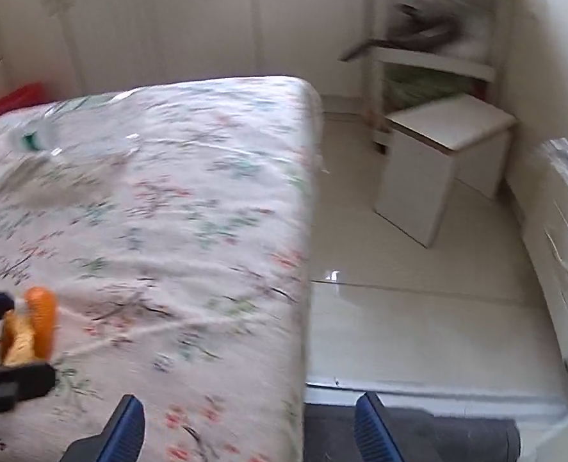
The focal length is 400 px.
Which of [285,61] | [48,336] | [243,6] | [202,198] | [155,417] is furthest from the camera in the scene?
[285,61]

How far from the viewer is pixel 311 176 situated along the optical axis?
33.7 centimetres

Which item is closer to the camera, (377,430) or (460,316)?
(377,430)

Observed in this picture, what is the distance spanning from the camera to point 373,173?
110.2 centimetres

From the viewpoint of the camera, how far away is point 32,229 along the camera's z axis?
28.2cm

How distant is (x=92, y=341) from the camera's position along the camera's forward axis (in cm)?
19.2

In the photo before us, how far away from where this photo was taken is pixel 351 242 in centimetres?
88.7

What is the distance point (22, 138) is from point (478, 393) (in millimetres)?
776

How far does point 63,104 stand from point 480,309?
848mm

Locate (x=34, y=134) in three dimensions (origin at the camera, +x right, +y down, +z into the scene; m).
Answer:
(-0.260, -0.115, 0.354)

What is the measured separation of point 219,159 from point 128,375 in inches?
8.33

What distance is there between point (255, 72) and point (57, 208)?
117.4 cm

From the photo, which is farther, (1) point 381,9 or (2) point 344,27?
(2) point 344,27

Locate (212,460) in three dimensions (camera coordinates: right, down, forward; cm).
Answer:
(-2.8, 9.3, 13.9)

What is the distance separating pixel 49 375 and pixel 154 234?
13.6 centimetres

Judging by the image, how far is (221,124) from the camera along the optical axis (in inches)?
15.50

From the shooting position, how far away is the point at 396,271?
819 mm

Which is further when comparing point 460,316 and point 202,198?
point 460,316

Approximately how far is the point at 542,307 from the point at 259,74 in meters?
1.14

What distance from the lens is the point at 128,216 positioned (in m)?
0.28

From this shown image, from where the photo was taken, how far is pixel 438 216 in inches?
32.49

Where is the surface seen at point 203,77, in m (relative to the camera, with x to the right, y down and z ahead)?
(-0.281, -0.578, 1.371)

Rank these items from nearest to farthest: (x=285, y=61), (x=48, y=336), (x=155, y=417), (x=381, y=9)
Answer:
(x=155, y=417), (x=48, y=336), (x=381, y=9), (x=285, y=61)
